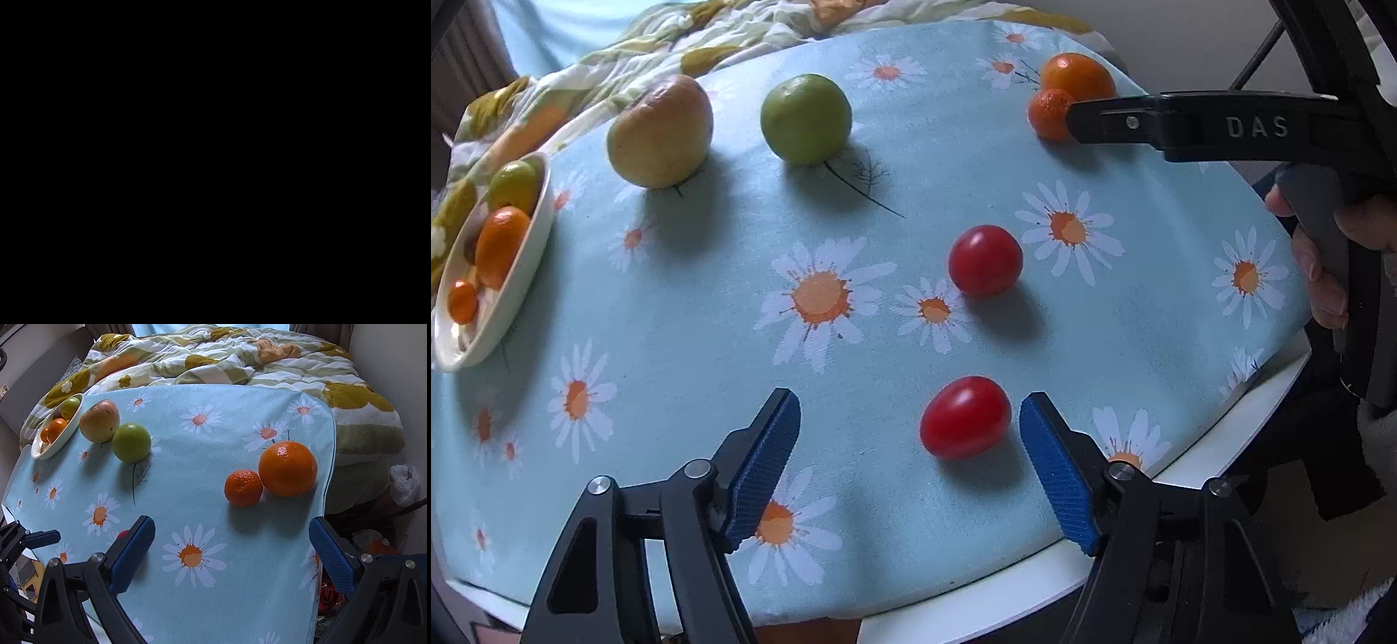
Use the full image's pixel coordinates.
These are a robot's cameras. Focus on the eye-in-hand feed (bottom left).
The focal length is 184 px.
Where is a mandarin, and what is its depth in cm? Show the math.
Location: (244, 488)
Edge pixels: (224, 488), (263, 488)
Apparent size = 263 - 224 = 39 px
True size: about 3.7 cm
Distance from the camera = focal length * true size / apparent size = 184 * 3.7 / 39 = 17.5 cm
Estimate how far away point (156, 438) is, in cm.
25.1
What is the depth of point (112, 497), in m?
0.206
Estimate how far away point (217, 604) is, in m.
0.137
